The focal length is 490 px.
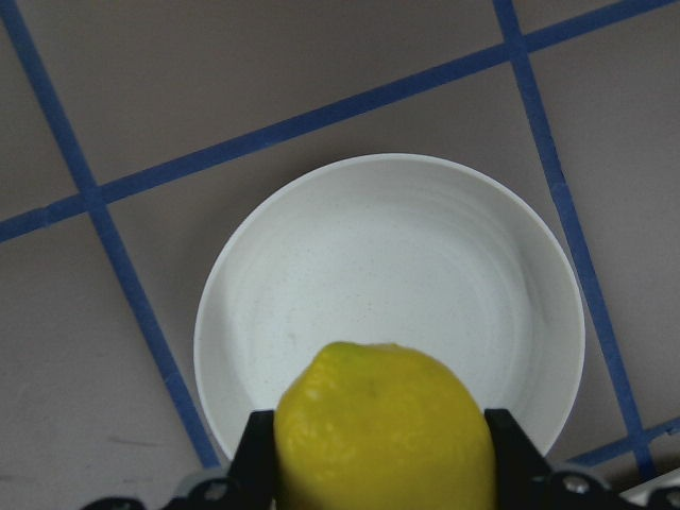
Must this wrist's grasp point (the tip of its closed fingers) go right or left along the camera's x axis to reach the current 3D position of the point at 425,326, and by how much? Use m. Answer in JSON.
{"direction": "right", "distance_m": 0.034}

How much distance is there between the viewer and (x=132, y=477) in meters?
0.272

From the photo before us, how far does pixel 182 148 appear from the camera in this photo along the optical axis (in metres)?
0.252

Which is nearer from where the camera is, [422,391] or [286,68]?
[422,391]

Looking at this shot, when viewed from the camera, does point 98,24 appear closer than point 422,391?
No

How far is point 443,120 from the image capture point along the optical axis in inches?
10.18

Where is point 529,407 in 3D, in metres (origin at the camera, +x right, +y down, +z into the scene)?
(0.102, 0.083, 0.269)

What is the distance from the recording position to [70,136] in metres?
0.247

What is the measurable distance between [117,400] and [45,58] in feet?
0.584

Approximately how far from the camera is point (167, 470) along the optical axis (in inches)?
10.73

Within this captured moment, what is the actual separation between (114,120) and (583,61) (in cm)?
24.5

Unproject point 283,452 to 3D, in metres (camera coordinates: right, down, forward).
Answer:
(-0.016, 0.053, 0.132)

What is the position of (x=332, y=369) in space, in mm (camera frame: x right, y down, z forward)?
(-3, 33, 143)

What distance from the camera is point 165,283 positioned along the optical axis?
0.259 meters

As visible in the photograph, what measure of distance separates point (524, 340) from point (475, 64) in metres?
0.149

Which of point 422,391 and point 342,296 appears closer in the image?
point 422,391

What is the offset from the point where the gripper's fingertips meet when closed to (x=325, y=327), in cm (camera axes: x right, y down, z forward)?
(-2.1, -1.9, 10.4)

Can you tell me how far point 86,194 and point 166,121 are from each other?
5.5 cm

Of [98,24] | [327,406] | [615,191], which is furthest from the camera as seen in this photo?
[615,191]

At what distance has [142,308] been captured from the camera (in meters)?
0.260

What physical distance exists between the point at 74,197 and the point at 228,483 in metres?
0.194

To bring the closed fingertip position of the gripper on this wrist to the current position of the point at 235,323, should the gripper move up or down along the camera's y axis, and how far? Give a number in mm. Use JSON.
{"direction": "up", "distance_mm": 22}

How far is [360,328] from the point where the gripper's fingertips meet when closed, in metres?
0.108

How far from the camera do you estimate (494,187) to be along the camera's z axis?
0.239m

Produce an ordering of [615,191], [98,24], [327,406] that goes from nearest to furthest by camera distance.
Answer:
[327,406] → [98,24] → [615,191]

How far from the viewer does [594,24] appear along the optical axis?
258 millimetres

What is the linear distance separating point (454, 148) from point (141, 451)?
0.772 feet
